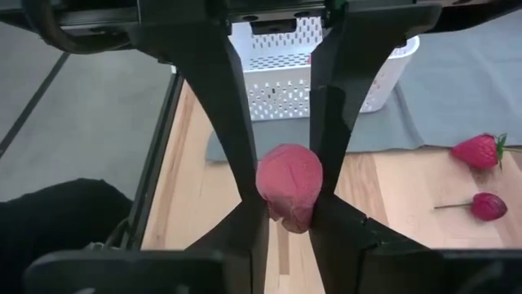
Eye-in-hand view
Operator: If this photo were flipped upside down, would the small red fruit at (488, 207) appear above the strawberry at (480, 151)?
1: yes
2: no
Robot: 1: yes
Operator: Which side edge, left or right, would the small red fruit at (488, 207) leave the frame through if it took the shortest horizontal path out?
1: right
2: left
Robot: 1: right
